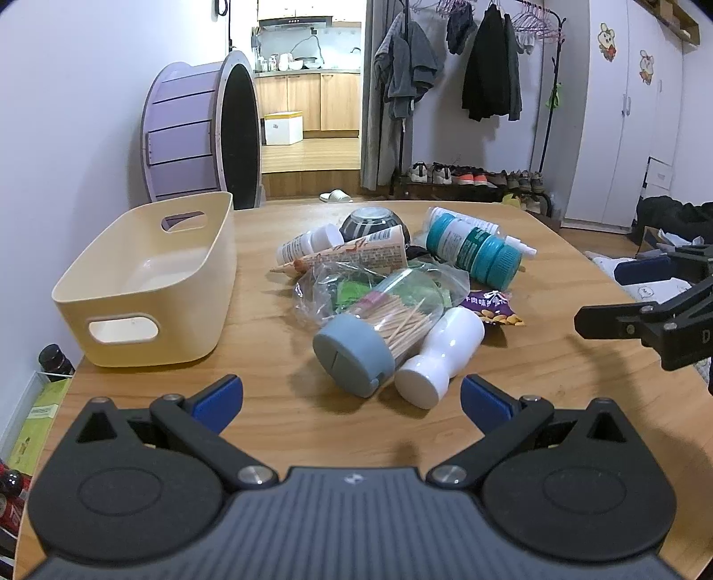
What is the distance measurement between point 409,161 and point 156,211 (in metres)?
1.87

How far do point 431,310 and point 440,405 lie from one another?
0.06 m

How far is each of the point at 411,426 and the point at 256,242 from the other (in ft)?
0.94

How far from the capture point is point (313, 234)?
288mm

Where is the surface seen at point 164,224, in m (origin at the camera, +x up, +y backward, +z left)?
(0.086, -0.331, 0.217)

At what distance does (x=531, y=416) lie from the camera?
7.7cm

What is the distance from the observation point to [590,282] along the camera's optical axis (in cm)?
32.5

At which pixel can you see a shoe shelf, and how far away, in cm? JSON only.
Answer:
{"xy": [473, 179], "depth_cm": 180.4}

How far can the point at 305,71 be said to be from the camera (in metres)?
2.82

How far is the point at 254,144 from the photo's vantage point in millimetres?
1540

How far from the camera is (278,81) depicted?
9.366 ft

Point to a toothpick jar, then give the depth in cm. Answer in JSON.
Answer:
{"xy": [370, 339], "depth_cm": 18.1}

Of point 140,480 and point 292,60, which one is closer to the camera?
point 140,480

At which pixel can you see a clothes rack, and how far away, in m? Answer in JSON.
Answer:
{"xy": [556, 60], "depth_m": 1.405}

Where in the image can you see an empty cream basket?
(147, 286)

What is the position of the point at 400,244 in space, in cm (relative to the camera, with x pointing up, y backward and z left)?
(4.1, -24.8, -3.6)

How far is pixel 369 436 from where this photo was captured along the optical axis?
0.591 ft

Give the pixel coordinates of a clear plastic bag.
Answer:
[315, 292]

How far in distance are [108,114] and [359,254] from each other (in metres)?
1.09

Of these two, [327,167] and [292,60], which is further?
[292,60]

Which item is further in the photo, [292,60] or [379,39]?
[292,60]

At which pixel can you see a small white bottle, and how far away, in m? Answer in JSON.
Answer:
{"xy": [439, 357], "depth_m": 0.193}

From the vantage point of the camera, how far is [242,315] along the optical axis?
0.27 metres
